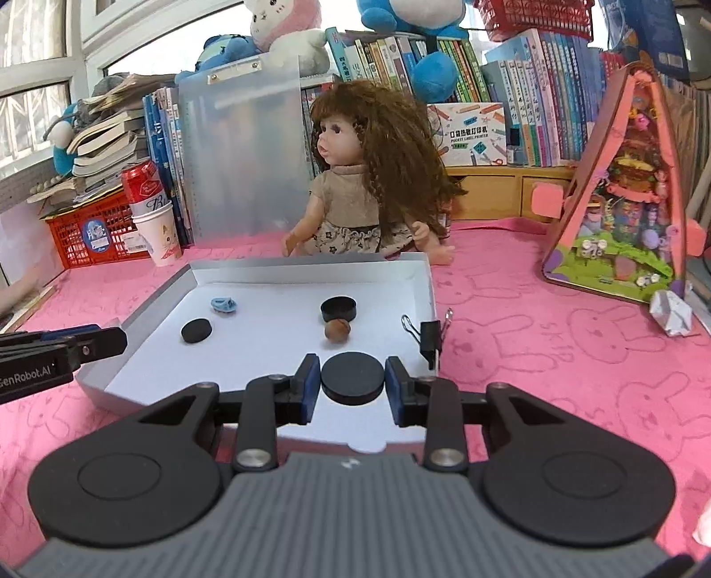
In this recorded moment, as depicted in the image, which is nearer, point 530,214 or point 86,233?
point 530,214

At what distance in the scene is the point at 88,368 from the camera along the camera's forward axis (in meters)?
0.228

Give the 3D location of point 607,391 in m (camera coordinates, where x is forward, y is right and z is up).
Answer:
(0.187, 0.196, -0.083)

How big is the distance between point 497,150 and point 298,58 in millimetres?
336

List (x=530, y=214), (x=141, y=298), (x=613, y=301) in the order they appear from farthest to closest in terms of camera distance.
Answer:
1. (x=530, y=214)
2. (x=141, y=298)
3. (x=613, y=301)

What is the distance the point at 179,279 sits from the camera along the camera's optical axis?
381 mm

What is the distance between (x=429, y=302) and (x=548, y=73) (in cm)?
43.4

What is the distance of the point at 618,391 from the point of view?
0.183m

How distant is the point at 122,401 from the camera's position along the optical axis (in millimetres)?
198

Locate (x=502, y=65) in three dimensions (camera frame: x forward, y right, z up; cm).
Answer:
(37.7, 22.5, 32.4)

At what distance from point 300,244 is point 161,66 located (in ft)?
2.289

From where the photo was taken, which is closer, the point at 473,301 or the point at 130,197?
the point at 473,301

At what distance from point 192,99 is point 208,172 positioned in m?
0.137

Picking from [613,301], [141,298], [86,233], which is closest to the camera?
[613,301]

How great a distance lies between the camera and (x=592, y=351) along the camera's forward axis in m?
0.226

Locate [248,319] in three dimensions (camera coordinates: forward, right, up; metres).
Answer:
(0.330, -0.106, -0.037)

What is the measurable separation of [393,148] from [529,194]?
0.807ft

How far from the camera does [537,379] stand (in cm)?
21.7

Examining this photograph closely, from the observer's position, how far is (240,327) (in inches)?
12.58

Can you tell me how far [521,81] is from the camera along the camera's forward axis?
0.379 meters

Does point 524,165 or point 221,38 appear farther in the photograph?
point 221,38

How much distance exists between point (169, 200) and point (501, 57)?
0.615 meters

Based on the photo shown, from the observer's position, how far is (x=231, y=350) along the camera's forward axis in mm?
290
